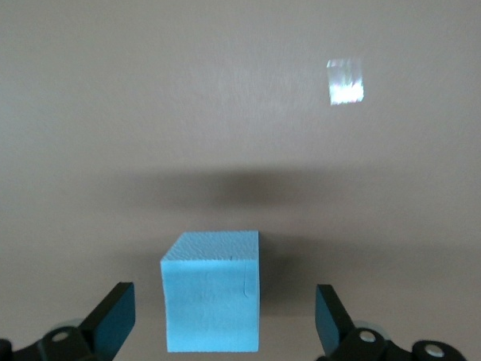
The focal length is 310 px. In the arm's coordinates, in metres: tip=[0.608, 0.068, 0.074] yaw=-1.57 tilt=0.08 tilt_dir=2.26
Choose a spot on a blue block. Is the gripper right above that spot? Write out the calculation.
Blue block: at (212, 298)
Going straight down, the gripper lands at: (231, 268)
Offset right in the picture ≈ -0.013 m
Offset up in the picture ≈ -0.020 m
Picture right, in the arm's axes = (cos(yaw), sin(yaw)) = (cos(-1.57), sin(-1.57)) = (0.001, -1.000)
Picture up, in the arm's axes = (-sin(yaw), cos(yaw)) = (1.000, 0.001)
Move = offset right · picture right + offset up · picture up = -0.013 · (0.001, -1.000) + (-0.020) · (1.000, 0.001) = (-0.020, 0.013) m
Goal = tip + move = (0.608, 0.068) + (-0.020, 0.013) = (0.588, 0.081) m
Length of the move = √((-0.020)² + 0.013²) = 0.024 m
Lined up (within 0.02 m)? 0.024 ≥ 0.02, so no
